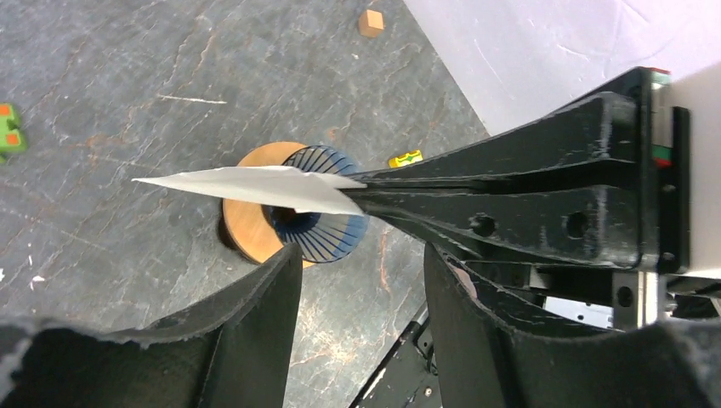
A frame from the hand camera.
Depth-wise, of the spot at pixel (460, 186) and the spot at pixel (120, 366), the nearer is the spot at pixel (120, 366).
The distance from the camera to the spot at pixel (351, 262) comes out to 475 millimeters.
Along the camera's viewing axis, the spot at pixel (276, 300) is 104 millimeters out.
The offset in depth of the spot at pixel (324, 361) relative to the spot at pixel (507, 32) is -121 millimeters.
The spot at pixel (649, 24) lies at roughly 447 millimeters from the camera.
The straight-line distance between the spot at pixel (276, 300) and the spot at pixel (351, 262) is 374 millimeters.
